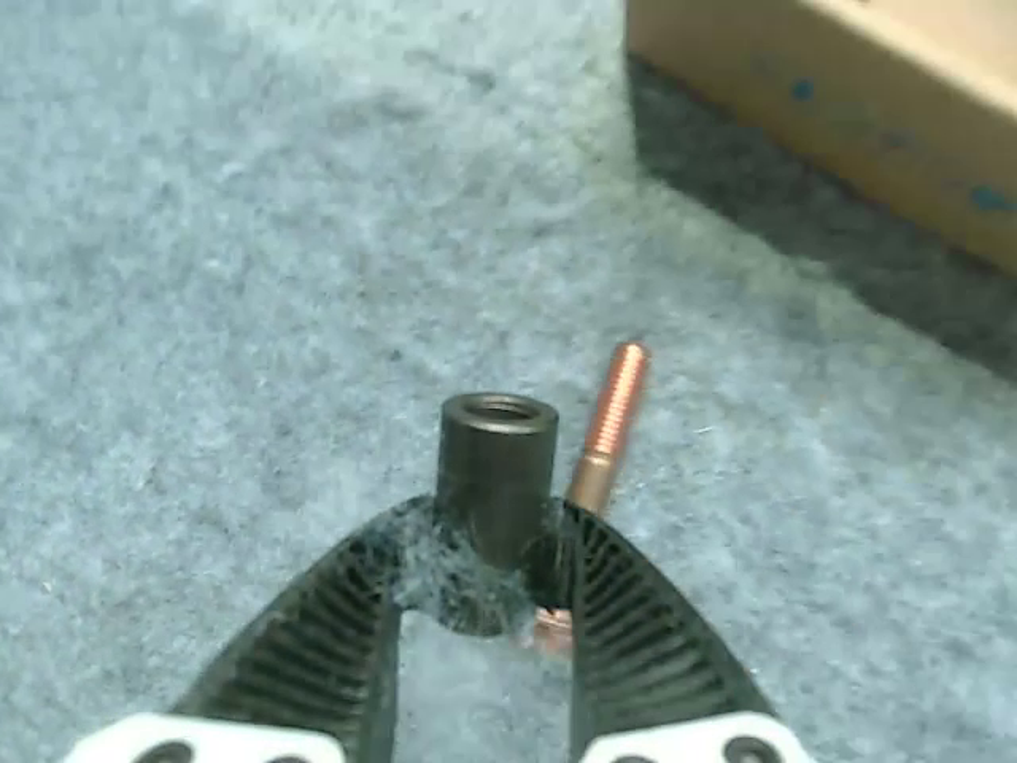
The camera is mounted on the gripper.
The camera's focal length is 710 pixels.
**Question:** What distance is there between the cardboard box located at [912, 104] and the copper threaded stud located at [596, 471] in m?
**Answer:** 0.098 m.

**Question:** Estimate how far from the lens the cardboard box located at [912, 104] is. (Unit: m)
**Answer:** 0.134 m.

